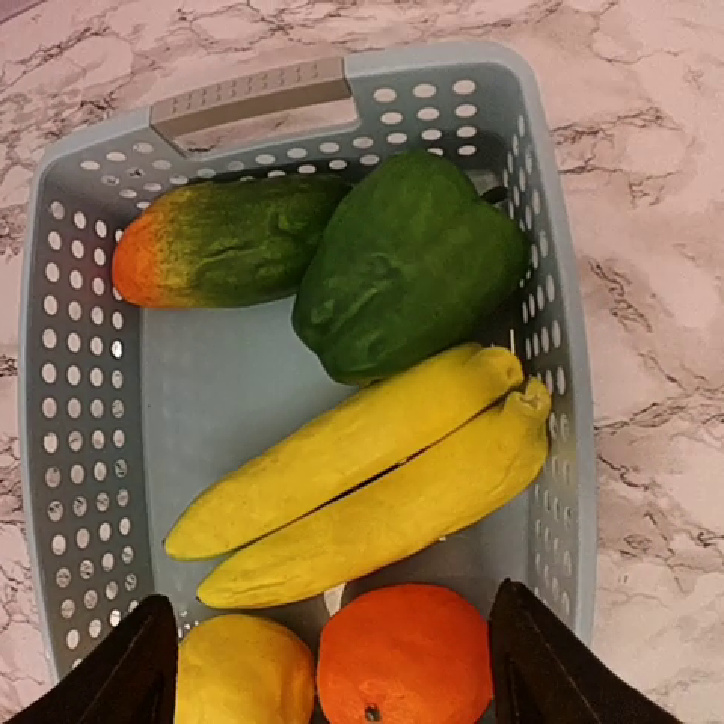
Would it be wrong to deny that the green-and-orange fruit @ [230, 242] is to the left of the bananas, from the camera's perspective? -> yes
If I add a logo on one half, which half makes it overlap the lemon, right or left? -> left
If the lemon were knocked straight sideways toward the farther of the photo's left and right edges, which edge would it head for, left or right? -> right
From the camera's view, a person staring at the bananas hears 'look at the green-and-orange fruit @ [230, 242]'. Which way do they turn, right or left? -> left
